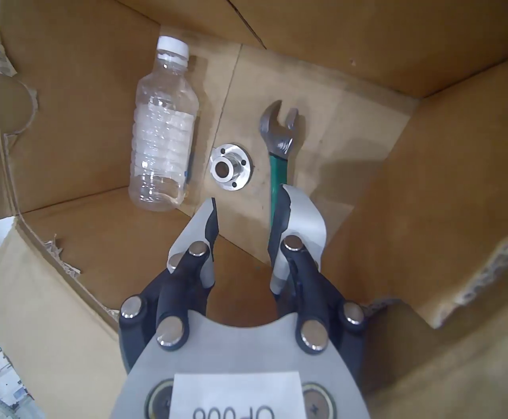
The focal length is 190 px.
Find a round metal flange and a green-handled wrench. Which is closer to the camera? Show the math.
Round metal flange: pixel (231, 166), depth ≈ 21.0 cm
Green-handled wrench: pixel (278, 158), depth ≈ 17.9 cm
Depths: 17.9 < 21.0
Answer: green-handled wrench
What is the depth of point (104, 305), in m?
0.146
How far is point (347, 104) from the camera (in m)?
0.162
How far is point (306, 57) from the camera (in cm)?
15.5
